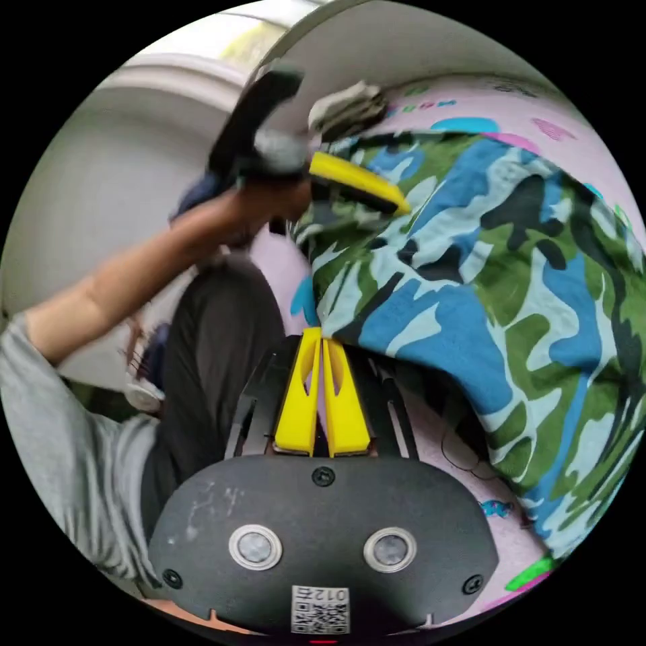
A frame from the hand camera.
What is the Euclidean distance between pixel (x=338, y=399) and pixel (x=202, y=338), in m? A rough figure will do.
The distance is about 0.20 m.
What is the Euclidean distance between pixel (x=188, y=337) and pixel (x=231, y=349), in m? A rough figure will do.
The distance is about 0.07 m.
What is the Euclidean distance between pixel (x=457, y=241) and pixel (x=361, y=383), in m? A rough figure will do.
The distance is about 0.16 m.
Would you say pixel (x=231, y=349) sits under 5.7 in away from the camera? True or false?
false
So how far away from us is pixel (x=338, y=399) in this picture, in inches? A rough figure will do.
The camera is 3 in from pixel (x=338, y=399).
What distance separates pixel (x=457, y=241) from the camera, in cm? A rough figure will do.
Depth: 14 cm.
